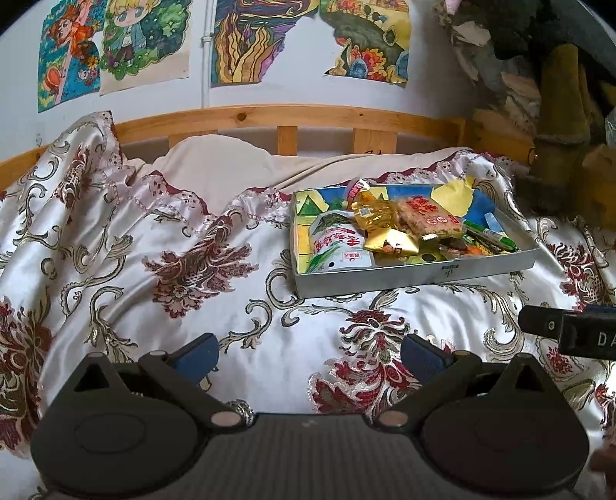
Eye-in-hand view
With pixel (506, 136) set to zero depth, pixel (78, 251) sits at -24.0 cm.
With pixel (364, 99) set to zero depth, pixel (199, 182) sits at -15.2 cm.
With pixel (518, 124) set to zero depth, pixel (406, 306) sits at -19.4 cm.
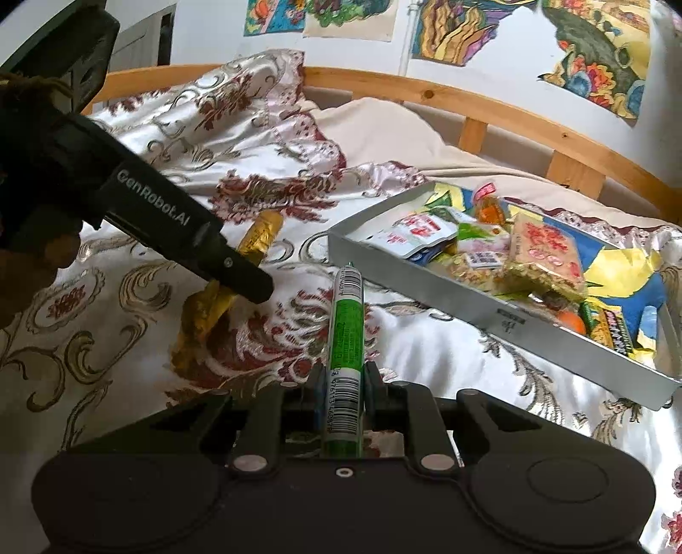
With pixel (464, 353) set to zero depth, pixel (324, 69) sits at 44.5 cm.
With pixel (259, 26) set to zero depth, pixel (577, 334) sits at -54.4 cm.
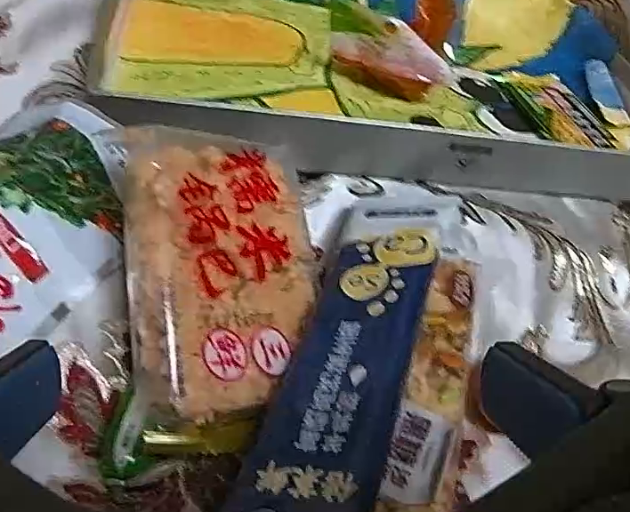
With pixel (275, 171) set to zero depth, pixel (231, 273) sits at -3.4 cm.
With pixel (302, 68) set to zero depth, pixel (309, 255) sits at -14.5 cm.
